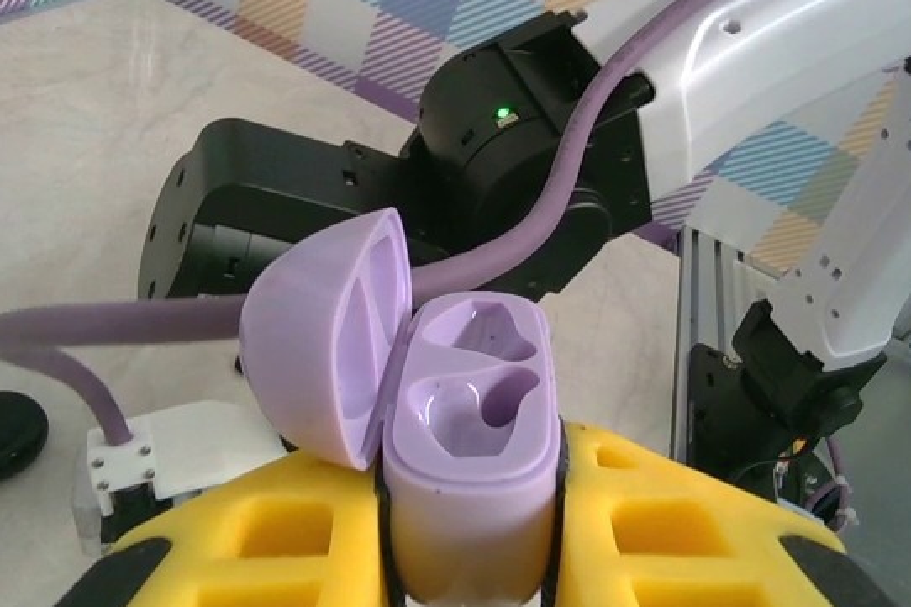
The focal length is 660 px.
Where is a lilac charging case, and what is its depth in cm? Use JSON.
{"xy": [449, 387], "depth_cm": 7.7}
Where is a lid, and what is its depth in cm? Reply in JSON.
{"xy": [326, 311], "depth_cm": 6.8}
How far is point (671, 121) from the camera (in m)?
0.21
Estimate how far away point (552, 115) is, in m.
0.21
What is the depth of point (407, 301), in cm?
9.7
